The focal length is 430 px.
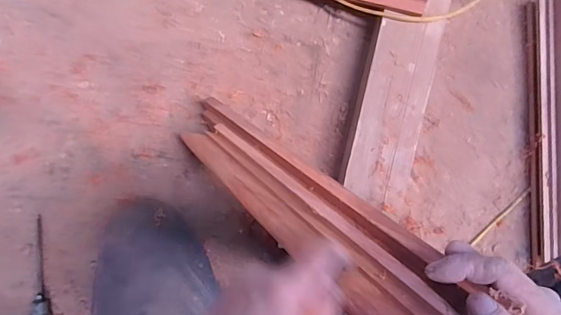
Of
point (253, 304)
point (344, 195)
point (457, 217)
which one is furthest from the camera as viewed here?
point (457, 217)

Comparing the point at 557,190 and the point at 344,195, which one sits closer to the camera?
the point at 344,195

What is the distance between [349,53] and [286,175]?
34.7 centimetres

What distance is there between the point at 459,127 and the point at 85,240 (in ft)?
2.09

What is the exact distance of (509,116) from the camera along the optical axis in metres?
0.72

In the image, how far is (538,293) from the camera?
0.25 metres

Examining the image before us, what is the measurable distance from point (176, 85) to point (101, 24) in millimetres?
137

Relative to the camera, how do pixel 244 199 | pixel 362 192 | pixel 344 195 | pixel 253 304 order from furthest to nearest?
pixel 362 192 → pixel 244 199 → pixel 344 195 → pixel 253 304

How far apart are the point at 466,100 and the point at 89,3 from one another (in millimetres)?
616

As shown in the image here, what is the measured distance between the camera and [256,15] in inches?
27.56

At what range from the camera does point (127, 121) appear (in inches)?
27.29

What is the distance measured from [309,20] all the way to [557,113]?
1.432 ft

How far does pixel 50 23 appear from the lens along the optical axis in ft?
2.26

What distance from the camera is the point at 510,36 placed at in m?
0.72

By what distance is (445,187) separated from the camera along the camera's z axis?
28.07 inches

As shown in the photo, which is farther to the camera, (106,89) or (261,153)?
(106,89)

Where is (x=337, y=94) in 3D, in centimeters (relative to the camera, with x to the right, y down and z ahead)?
(9.7, -10.2, 70.6)

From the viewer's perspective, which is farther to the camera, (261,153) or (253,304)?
(261,153)

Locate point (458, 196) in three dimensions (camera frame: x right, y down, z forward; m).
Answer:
(0.311, 0.068, 0.712)

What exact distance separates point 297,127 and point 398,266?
431mm

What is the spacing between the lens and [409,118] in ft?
2.13

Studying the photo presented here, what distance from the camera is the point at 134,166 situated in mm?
695

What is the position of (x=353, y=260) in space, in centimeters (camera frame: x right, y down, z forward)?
(5.9, 8.3, 33.3)
